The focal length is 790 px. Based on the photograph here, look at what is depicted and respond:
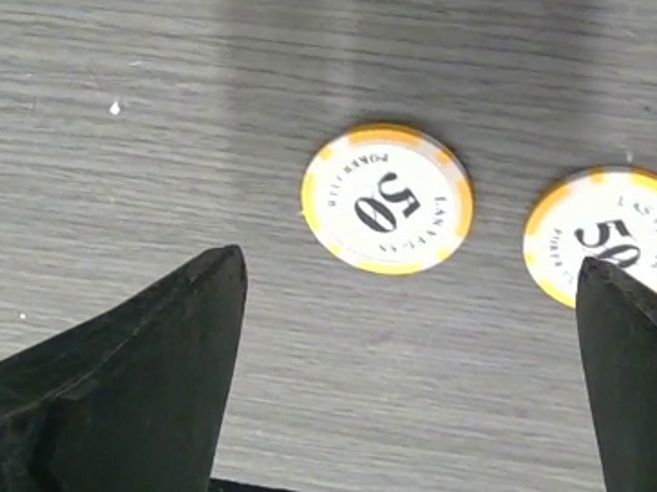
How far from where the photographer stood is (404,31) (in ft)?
0.521

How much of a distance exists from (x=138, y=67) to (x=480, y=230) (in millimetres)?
86

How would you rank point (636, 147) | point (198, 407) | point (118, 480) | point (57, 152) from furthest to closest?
1. point (57, 152)
2. point (636, 147)
3. point (198, 407)
4. point (118, 480)

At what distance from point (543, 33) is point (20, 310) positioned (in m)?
0.161

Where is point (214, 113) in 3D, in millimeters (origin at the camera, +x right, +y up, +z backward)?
(-25, 30, -180)

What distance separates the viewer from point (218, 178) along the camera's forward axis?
19.1 centimetres

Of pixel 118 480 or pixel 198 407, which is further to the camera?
pixel 198 407

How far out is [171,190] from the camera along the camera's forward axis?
0.195m

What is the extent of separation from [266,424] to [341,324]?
0.048m

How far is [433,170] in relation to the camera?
0.574 feet

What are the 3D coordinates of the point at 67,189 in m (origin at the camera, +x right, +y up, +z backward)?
(-0.064, 0.015, -0.202)

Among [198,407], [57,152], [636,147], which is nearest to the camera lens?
[198,407]

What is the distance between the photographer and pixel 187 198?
196mm

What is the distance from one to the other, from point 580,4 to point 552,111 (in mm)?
24

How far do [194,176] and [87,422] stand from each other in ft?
0.365

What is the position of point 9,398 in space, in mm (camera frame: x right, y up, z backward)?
(-31, -15, -83)

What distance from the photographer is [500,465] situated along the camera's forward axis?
0.757 feet

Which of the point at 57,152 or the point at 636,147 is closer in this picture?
the point at 636,147

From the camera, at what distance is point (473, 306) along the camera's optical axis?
0.650 feet

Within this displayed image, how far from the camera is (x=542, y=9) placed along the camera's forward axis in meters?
0.150

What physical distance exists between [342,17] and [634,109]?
65mm

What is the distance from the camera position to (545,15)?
0.151m
